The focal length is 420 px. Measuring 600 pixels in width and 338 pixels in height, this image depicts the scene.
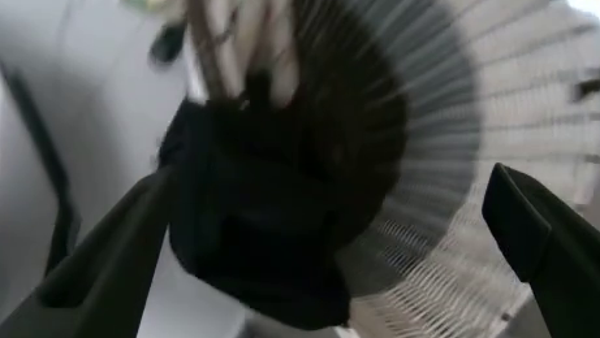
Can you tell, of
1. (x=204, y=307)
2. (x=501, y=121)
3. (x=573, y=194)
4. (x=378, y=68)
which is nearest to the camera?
(x=573, y=194)

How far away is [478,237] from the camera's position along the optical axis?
43.8cm

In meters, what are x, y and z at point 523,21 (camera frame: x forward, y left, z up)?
(0.404, -0.214, 0.141)

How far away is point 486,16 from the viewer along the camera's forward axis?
0.439 meters

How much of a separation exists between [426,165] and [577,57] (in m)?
0.230

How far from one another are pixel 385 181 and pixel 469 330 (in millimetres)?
287

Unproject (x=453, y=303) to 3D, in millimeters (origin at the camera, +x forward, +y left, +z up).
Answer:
(403, -150, -132)

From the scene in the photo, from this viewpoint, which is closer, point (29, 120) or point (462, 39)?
point (462, 39)

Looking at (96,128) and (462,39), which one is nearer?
(462,39)

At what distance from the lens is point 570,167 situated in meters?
0.380

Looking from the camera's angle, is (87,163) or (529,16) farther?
(87,163)

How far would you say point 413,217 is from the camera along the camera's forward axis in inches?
21.57

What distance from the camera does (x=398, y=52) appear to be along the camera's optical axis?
0.555 m

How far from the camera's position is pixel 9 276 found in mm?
560

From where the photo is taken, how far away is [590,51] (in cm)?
36.4

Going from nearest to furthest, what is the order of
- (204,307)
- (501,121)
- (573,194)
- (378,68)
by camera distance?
(573,194) → (501,121) → (378,68) → (204,307)

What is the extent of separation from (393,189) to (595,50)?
30.6 cm

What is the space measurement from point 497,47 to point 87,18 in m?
0.597

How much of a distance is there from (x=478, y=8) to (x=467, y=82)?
0.268ft

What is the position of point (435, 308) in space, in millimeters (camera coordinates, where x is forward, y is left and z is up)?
(413, -135, -140)

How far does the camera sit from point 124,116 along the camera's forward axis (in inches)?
26.75

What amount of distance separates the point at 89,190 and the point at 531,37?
63.8 cm

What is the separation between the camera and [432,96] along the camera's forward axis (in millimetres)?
543
